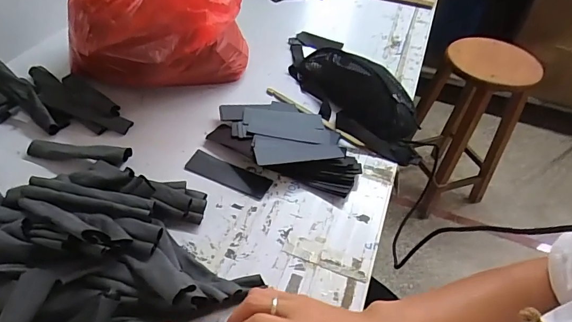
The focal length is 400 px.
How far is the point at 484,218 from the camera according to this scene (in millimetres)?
1862

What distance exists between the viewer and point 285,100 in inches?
33.07

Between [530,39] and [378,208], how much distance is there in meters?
1.442

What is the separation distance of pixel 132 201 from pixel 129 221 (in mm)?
29

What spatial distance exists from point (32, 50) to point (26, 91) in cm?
15.3

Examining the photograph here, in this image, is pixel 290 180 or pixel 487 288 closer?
pixel 487 288

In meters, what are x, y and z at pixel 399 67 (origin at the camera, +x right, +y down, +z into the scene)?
(0.278, -0.229, 0.981)

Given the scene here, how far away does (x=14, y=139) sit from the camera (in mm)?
692

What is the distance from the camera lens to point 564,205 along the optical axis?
194.5 centimetres

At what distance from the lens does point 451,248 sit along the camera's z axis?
149.8cm

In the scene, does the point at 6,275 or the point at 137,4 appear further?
the point at 137,4

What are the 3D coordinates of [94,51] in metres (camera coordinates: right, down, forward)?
(-0.350, -0.200, 0.695)

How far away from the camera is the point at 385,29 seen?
3.625 ft

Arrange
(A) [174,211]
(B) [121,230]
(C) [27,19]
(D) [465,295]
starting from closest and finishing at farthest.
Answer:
(D) [465,295] → (B) [121,230] → (A) [174,211] → (C) [27,19]

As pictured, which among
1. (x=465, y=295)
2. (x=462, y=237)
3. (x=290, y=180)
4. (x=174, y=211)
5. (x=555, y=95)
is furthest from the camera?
(x=555, y=95)

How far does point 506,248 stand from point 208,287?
1.362 meters

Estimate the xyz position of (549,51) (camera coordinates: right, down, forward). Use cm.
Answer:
(104.8, -43.9, 163.0)

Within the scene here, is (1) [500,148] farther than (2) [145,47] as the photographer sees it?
Yes

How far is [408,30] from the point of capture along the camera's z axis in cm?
112.7

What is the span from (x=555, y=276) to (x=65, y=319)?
51.8 cm

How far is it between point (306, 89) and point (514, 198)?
59.72 inches

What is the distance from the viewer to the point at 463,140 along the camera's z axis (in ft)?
4.528

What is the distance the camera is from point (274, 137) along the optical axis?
0.715 meters
